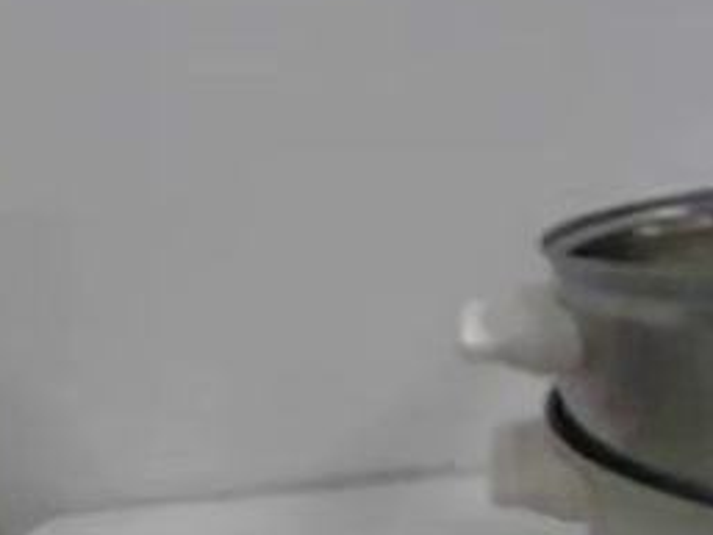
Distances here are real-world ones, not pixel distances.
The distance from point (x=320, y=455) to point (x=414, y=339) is 123 millimetres.
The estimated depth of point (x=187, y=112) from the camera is 691 millimetres.
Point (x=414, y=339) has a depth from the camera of 705 millimetres.
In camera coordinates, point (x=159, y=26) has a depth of 683 millimetres.
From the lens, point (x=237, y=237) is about 703 millimetres away.
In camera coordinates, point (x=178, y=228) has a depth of 705 millimetres.
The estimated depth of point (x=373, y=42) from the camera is 673 millimetres.
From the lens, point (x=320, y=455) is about 725 millimetres away.
